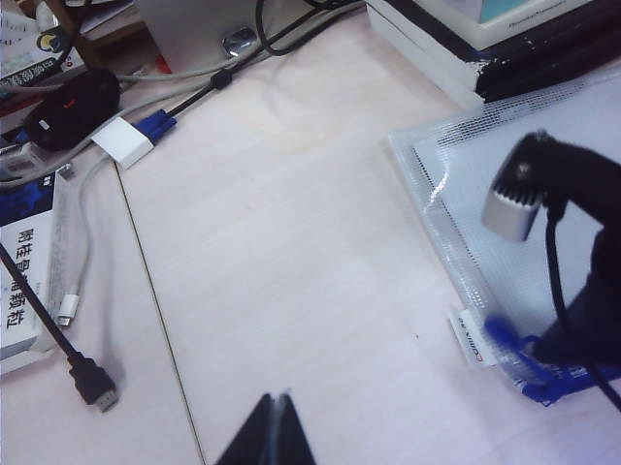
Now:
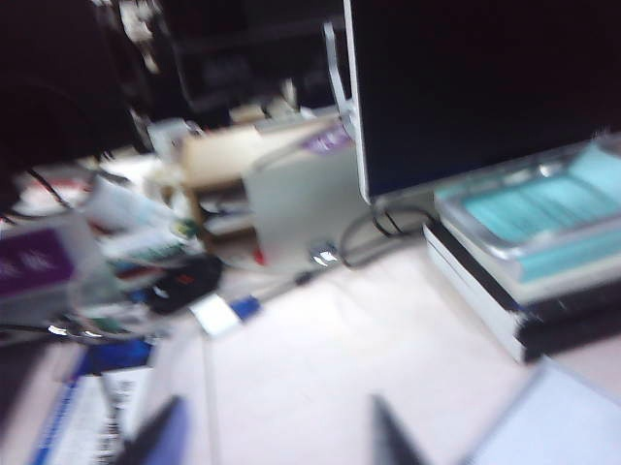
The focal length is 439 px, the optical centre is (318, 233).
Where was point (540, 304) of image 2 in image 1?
[505, 45]
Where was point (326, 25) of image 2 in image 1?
out of view
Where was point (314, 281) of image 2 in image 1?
[235, 80]
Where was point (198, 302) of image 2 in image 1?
[99, 130]
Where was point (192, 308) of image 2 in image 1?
[94, 138]
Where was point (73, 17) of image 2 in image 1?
out of view
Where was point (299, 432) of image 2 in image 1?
[243, 243]
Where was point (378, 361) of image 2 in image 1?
[322, 154]
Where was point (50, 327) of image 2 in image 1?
out of view
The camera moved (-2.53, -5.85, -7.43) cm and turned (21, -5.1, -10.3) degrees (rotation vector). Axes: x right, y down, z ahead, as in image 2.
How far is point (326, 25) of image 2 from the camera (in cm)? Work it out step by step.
In image 1: out of view, so can't triangulate
Depth ≈ 65.8 cm
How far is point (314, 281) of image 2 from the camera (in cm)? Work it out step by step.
In image 1: (235, 80)
Lens distortion: small
With the camera's turn undone = (235, 80) rotated by (-21, 5.1, 10.3) degrees = (291, 239)
Parallax in y = 239 - 281 = -42 px
Pixels from centre = 239 - 233 = 6 px
Depth = (focal length × move down - pixels from centre × move ahead) / parallax = (439 × (-5.85) - 6 × (-7.43)) / (-42) = (-2568.15 - (-44.58)) / (-42) = -2523.57 / (-42) = 60.1 cm
